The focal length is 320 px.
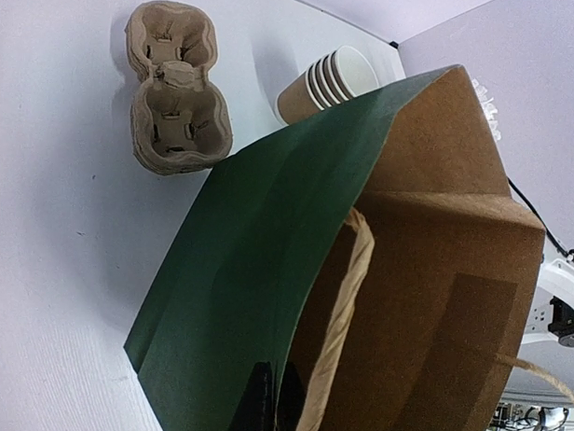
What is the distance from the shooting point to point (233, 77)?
0.43m

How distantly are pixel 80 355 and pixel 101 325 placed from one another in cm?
4.2

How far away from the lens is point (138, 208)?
32.4cm

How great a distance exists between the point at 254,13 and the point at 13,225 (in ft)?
1.60

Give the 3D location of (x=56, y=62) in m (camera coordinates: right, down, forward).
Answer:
(-0.268, -0.178, 0.271)

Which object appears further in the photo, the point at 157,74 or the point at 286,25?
the point at 286,25

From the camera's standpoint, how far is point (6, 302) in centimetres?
21.8

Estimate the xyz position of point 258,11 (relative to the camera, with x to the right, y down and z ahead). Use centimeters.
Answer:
(-4.8, -36.0, 48.0)

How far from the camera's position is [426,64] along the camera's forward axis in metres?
0.77

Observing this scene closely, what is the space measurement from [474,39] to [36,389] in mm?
1080

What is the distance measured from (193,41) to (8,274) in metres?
0.33

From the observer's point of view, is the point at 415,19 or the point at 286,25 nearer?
the point at 286,25

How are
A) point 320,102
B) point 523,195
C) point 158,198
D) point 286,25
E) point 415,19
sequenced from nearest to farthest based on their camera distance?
point 158,198 → point 320,102 → point 286,25 → point 523,195 → point 415,19

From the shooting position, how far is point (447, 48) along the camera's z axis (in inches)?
27.99

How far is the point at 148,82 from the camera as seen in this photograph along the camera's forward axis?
27.5cm

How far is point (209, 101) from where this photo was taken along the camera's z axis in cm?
33.1

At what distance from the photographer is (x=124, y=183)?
31.7 cm

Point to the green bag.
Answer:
(266, 273)
